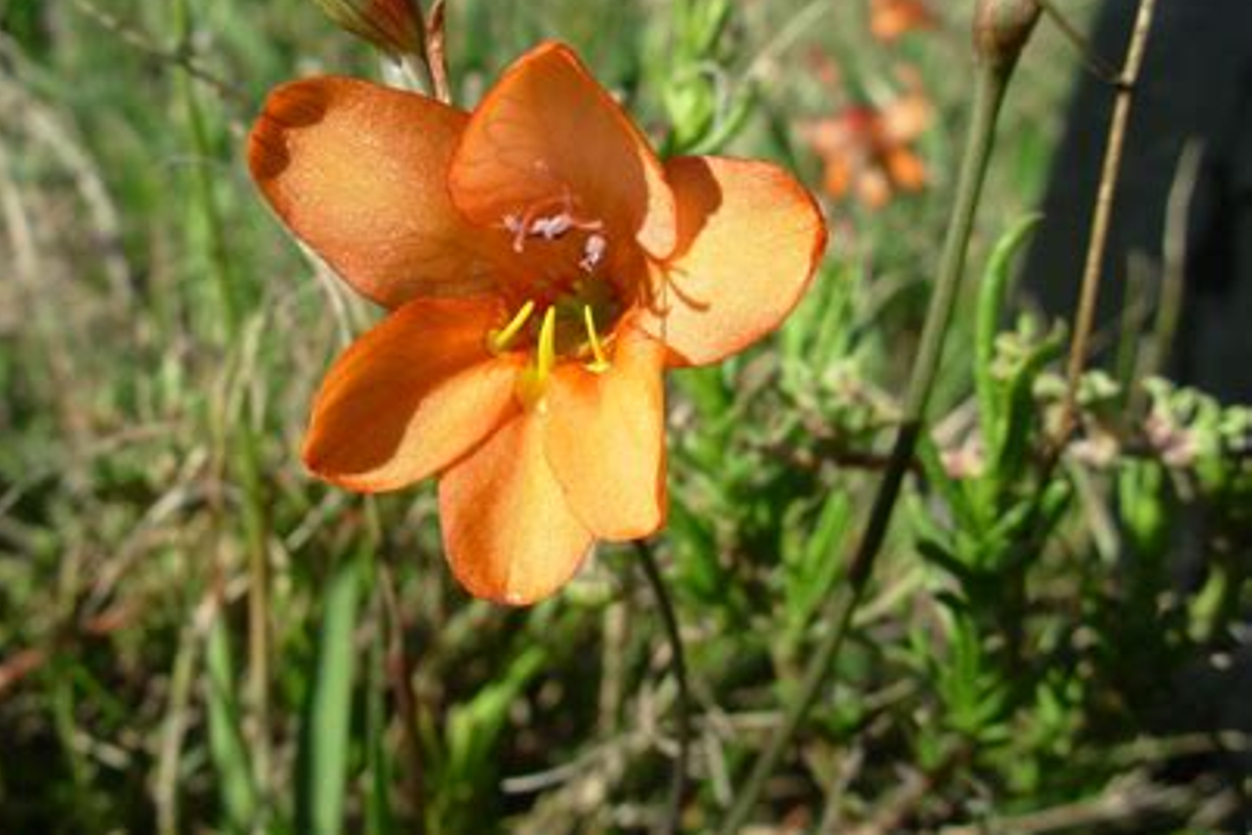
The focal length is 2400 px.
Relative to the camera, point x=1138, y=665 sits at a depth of 26.7 cm.
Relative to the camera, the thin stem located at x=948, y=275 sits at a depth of 21.8 cm.
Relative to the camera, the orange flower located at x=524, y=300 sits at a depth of 23.8 cm.
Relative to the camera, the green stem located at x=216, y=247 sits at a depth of 30.3 cm.
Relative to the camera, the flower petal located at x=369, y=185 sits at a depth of 22.2 cm.
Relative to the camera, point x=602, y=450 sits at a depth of 21.3 cm.
